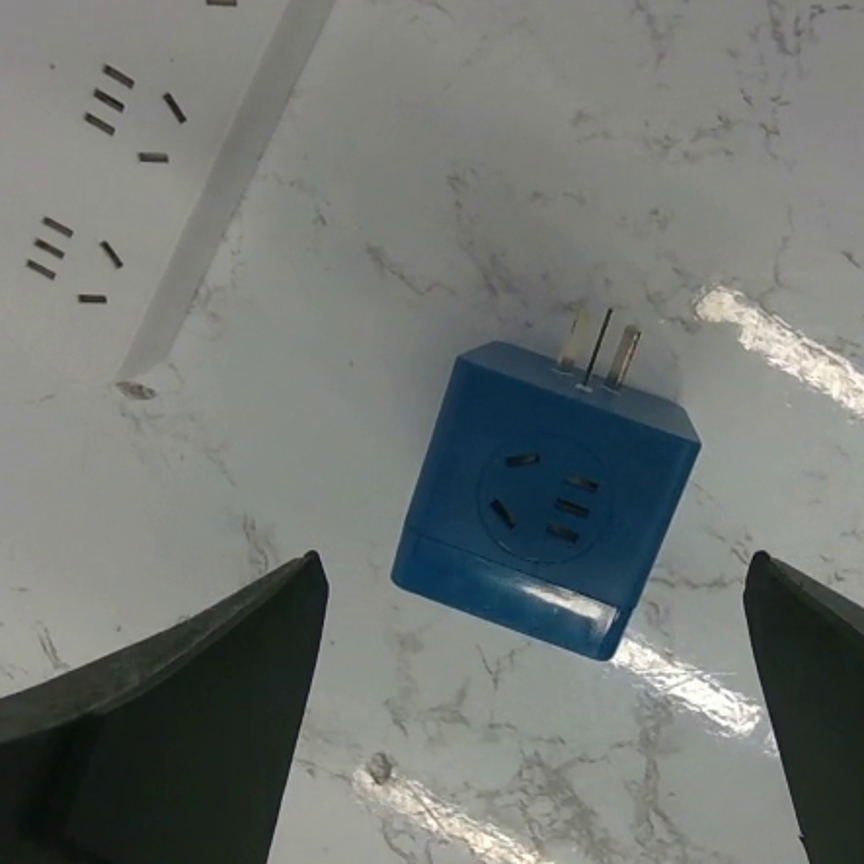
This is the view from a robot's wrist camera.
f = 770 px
With pixel rows counted downward from the top edge, which has the larger row number, the flat white socket strip at x=39, y=176 or the blue plastic cube-shaped plug at x=547, y=498?
Answer: The blue plastic cube-shaped plug.
To shift the view from the blue plastic cube-shaped plug at x=547, y=498 toward the flat white socket strip at x=39, y=176, should the camera pan left or right?
Answer: Left.
Someone faces the lens and wants the blue plastic cube-shaped plug at x=547, y=498. Starting from the flat white socket strip at x=39, y=176, which way should they reach, their right or left?
Answer: Left.
Picture a shutter sliding up over the image from the bottom. Which gets covered first: the blue plastic cube-shaped plug at x=547, y=498 or the flat white socket strip at x=39, y=176?
Answer: The blue plastic cube-shaped plug.
